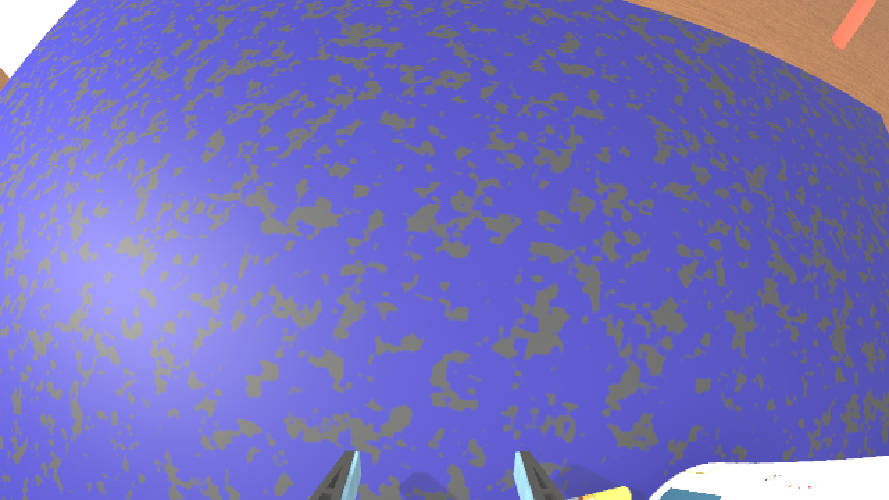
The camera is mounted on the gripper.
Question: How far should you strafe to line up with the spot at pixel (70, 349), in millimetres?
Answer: 192 mm left

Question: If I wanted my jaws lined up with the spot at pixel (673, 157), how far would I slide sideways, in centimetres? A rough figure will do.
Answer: 12 cm right

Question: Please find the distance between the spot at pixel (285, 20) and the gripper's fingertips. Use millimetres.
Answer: 281 mm

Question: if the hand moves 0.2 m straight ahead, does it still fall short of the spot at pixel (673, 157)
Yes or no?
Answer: no

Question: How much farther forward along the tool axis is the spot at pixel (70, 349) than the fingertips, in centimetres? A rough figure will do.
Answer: 3 cm

